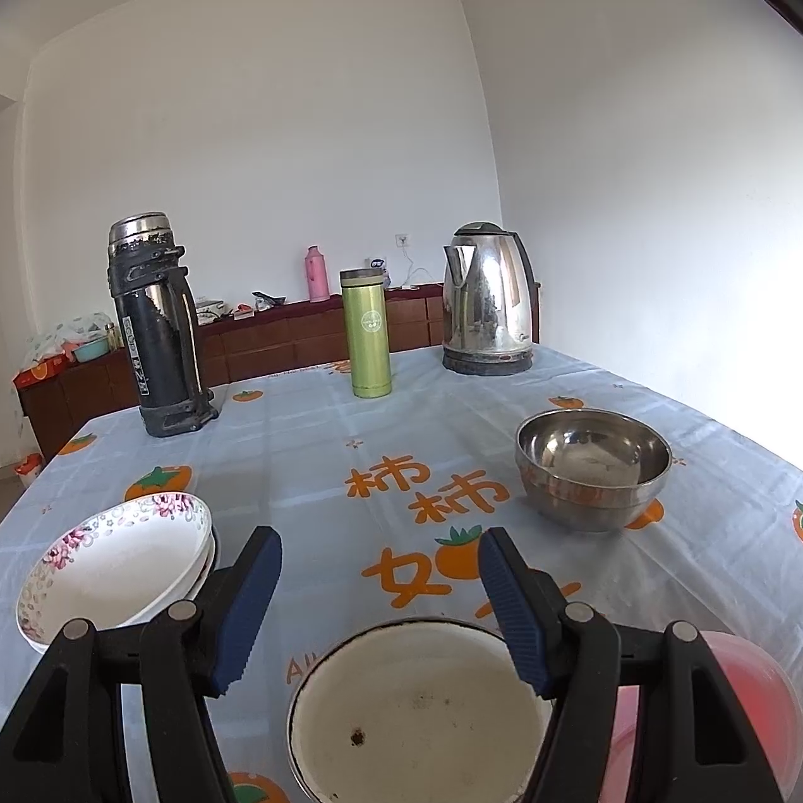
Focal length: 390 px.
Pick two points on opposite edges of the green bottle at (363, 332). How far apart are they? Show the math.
Actual size ≈ 5.6 cm
Edge pixels: (347, 335), (386, 330)
Apparent size = √((386 - 347)² + (335 - 330)²) = 39 px
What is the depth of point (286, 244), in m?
2.271
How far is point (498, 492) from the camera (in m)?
0.322
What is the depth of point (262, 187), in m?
2.075
